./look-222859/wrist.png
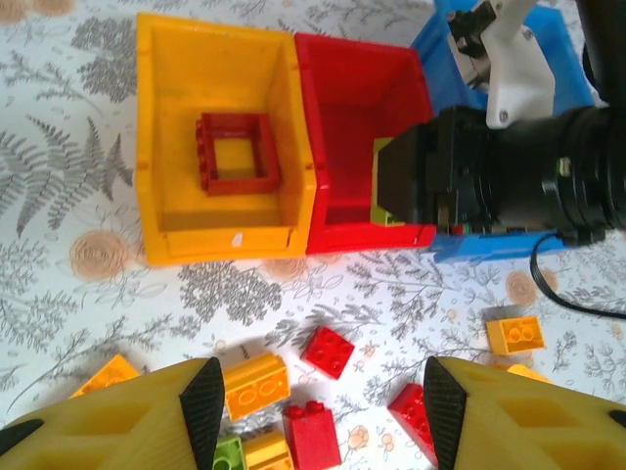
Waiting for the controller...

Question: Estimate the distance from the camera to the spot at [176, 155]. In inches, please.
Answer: approximately 13.1 in

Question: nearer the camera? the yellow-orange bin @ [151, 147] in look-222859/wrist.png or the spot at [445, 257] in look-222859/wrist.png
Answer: the yellow-orange bin @ [151, 147] in look-222859/wrist.png

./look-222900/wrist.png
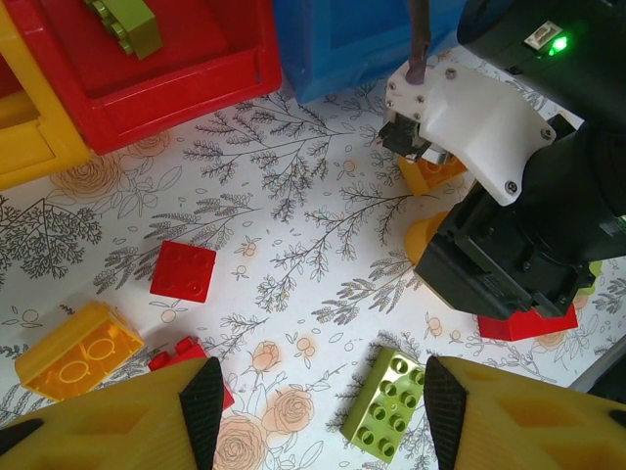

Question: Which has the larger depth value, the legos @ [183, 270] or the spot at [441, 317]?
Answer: the spot at [441, 317]

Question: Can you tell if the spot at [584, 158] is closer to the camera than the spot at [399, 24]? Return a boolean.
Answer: true

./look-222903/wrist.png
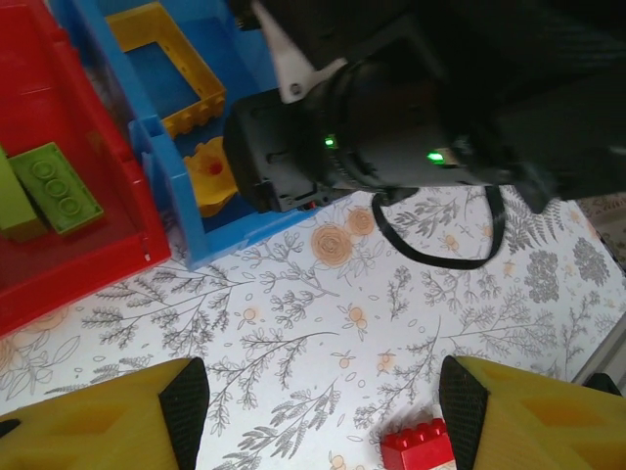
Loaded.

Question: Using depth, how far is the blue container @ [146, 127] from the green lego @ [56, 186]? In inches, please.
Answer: approximately 4.5 in

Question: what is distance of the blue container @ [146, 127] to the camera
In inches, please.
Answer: approximately 8.0 in

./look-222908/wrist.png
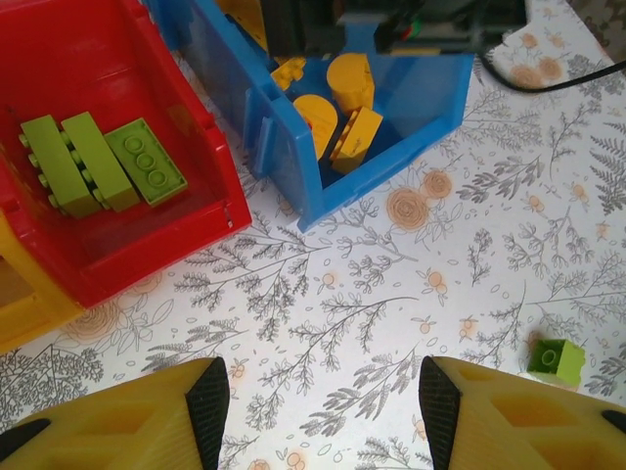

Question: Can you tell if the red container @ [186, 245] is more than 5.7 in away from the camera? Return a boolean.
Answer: true

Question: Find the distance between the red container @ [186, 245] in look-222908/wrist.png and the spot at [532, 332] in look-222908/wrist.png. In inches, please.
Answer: approximately 11.7 in

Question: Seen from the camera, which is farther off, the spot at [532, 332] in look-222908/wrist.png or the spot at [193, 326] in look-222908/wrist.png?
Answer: the spot at [532, 332] in look-222908/wrist.png

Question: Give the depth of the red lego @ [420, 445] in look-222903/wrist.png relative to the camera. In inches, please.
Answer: approximately 11.4 in

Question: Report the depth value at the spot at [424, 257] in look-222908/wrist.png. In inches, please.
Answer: approximately 12.9 in

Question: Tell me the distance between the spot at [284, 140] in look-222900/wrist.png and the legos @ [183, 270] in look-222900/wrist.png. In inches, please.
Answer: approximately 4.5 in

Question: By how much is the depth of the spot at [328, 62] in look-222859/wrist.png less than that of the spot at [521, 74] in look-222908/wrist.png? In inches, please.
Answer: 2.7 in

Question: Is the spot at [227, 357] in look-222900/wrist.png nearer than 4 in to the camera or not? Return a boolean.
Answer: false

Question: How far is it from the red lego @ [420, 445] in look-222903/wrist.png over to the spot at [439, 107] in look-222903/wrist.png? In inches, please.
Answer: approximately 10.6 in

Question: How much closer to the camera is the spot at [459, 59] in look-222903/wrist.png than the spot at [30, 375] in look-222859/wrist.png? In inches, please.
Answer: 6.1 in

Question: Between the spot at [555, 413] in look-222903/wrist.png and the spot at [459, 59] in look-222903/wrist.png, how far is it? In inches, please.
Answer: approximately 3.5 in

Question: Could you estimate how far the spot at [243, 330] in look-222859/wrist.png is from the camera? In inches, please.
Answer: approximately 12.1 in

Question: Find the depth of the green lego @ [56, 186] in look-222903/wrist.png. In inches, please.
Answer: approximately 10.5 in

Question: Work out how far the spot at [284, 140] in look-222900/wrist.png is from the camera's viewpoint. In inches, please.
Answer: approximately 10.7 in

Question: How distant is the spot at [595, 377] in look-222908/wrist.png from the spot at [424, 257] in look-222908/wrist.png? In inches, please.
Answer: approximately 7.4 in

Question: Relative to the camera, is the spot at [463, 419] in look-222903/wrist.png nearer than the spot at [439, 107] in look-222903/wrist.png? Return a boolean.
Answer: true

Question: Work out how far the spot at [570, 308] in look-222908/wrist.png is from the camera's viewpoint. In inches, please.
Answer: approximately 13.7 in

